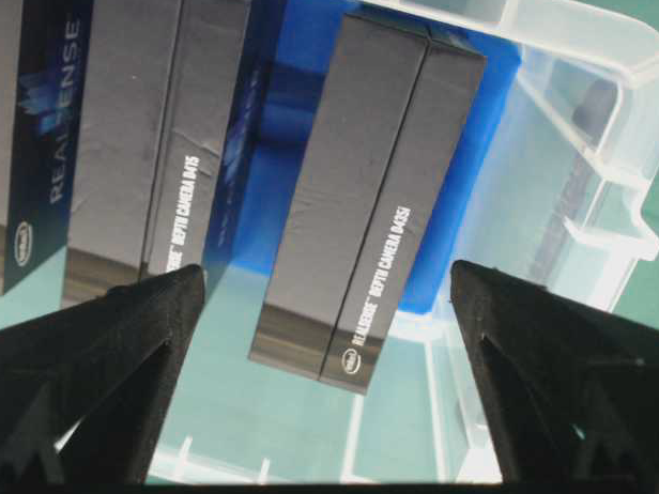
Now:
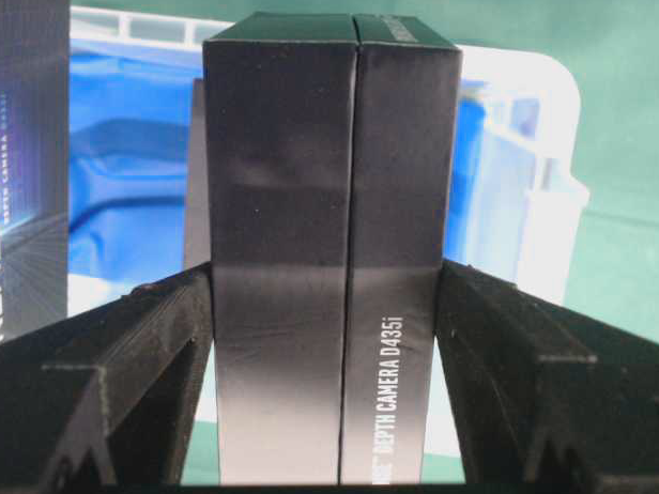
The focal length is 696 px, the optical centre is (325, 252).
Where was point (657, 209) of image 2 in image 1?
out of view
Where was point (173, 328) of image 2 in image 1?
on the gripper
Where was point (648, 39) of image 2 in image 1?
out of view
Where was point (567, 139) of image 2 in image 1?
[648, 158]
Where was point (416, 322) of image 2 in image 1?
moved
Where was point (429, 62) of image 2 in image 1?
moved
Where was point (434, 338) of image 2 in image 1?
moved
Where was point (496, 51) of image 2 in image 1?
[571, 0]
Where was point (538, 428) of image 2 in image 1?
on the gripper
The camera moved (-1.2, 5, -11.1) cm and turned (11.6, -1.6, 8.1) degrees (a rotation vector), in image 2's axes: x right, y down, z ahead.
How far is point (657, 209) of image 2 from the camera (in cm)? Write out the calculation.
In image 1: out of view, so can't triangulate
Estimated depth ≈ 46.0 cm
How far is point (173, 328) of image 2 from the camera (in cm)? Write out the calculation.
In image 1: it moves with the camera, so can't triangulate
Estimated depth ≈ 11.9 cm
